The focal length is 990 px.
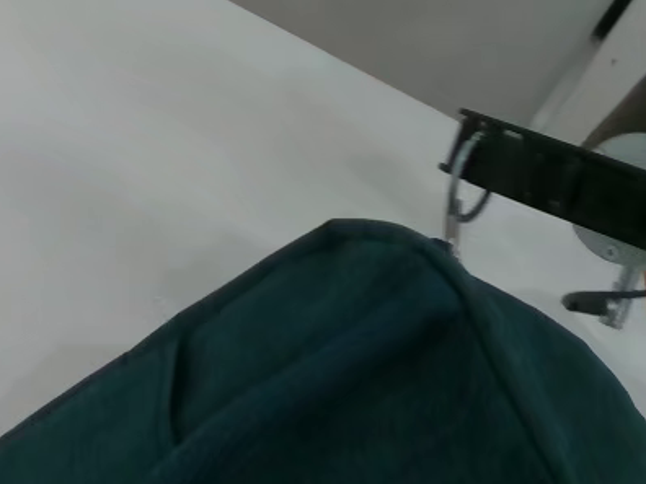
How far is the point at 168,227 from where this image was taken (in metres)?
0.54

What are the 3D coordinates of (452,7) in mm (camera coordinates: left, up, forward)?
(-218, 396, 1660)

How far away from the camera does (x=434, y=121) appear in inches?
31.07

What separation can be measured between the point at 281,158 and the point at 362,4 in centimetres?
108.4

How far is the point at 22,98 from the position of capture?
55.9 centimetres

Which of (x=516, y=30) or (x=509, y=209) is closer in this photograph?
(x=509, y=209)

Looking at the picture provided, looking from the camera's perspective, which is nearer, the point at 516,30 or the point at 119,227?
the point at 119,227

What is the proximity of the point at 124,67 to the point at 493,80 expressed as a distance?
3.906ft

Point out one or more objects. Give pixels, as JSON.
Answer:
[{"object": "bag", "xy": [341, 453]}]

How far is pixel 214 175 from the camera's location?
594 millimetres

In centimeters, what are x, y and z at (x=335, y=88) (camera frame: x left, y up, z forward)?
(-0.9, 11.7, 75.1)

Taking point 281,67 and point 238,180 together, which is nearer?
point 238,180

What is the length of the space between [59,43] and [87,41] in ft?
0.07

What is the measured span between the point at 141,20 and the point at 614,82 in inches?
47.66

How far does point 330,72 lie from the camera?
2.519ft

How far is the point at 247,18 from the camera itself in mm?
768

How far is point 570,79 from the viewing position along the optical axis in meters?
1.73

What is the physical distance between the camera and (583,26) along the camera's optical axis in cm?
167.6
